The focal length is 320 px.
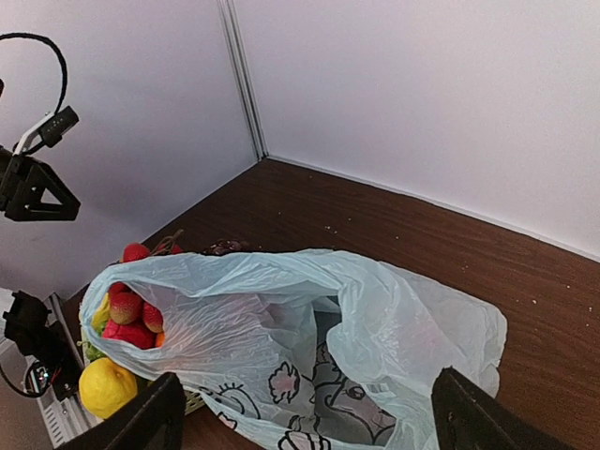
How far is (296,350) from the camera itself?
0.344 m

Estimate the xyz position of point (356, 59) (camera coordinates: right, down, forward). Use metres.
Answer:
(0.109, -0.343, 0.602)

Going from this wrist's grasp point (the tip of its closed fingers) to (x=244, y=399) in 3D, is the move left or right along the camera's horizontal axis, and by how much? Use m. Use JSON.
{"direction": "left", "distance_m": 0.060}

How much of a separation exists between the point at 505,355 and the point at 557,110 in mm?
403

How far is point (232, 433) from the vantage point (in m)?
0.341

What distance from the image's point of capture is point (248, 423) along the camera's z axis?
24.0 centimetres

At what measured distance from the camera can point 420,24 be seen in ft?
1.551

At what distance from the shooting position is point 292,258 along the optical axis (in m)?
0.239

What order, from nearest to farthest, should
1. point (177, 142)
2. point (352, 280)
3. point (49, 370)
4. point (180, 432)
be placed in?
1. point (180, 432)
2. point (352, 280)
3. point (49, 370)
4. point (177, 142)

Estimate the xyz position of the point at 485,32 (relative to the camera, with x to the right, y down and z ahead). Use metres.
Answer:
(0.302, -0.319, 0.407)

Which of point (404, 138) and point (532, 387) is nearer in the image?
point (532, 387)

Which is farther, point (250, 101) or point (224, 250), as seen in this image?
point (250, 101)

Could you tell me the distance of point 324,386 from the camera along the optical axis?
378 millimetres

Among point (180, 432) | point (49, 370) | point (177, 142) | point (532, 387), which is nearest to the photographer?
point (180, 432)

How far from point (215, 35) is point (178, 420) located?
0.882 metres

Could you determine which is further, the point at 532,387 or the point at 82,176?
the point at 82,176

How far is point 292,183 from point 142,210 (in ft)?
1.280

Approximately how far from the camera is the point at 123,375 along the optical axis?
30.5 cm

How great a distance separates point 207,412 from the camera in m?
0.367

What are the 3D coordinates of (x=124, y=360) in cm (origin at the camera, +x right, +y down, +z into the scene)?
(-17.3, 13.2, 25.2)

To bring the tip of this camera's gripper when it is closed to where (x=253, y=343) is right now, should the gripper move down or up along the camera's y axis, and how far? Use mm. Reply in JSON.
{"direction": "down", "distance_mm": 68}

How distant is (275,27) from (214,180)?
45.8 centimetres

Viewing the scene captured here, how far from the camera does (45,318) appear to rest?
402 mm

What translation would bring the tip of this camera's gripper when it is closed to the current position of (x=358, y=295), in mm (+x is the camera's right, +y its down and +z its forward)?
(32, -9, 101)

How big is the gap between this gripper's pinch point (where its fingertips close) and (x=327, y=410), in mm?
316

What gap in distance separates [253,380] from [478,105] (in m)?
0.560

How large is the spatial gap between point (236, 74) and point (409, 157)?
53.2 centimetres
